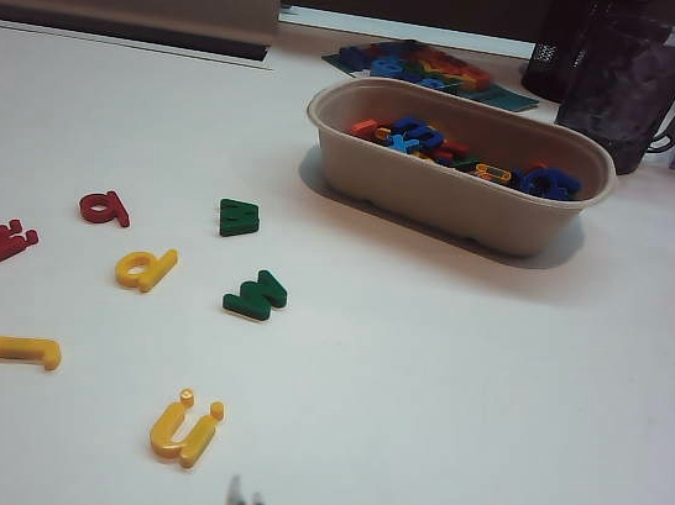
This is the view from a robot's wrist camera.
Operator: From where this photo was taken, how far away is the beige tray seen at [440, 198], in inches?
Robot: Around 12.9 in.
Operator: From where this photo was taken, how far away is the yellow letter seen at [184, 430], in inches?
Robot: Around 8.8 in.
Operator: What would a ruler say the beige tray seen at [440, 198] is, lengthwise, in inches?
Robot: Probably 6.1 in.
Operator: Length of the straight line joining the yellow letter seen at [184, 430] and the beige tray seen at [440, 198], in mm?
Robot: I'd say 198 mm.
